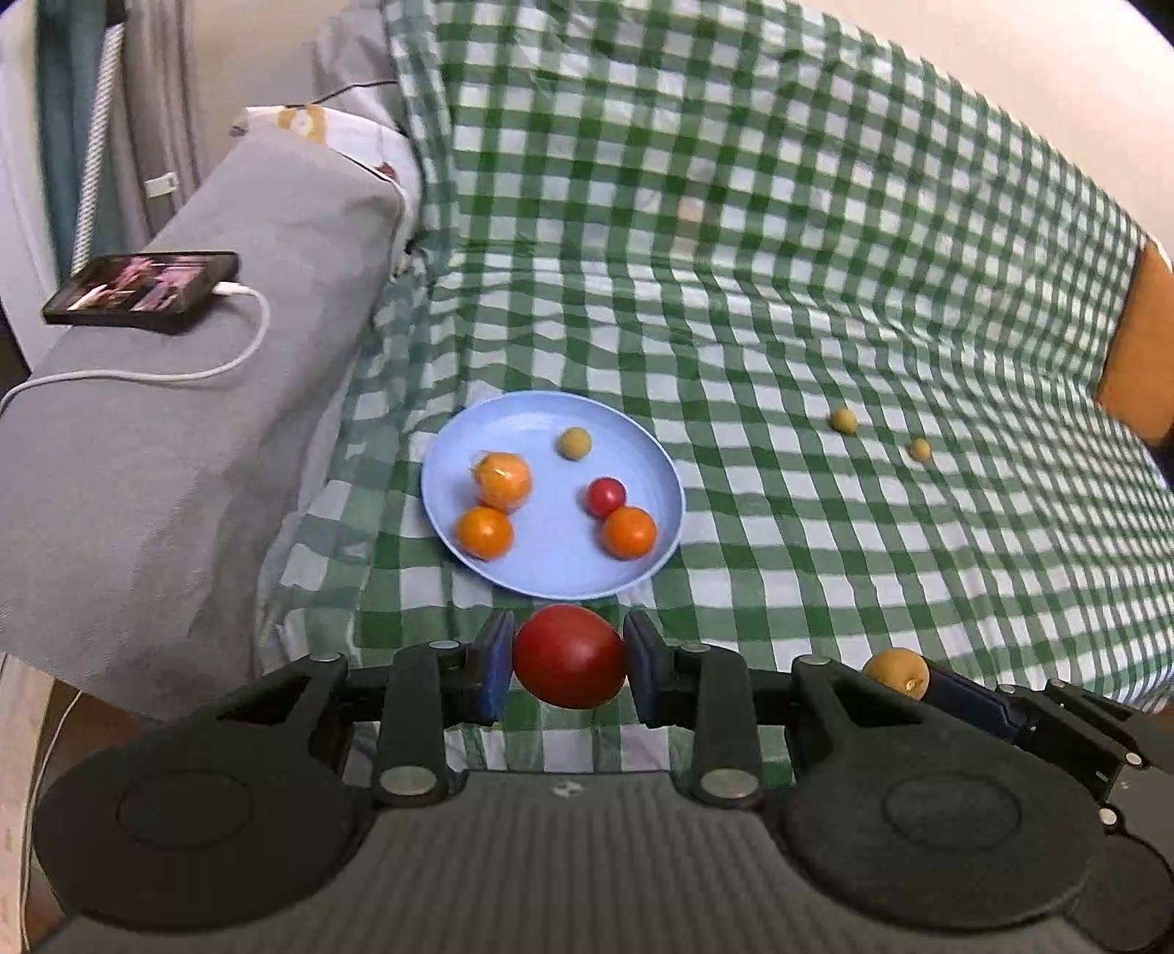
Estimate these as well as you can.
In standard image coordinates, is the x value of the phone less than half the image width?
yes

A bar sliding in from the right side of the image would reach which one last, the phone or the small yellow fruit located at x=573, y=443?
the phone

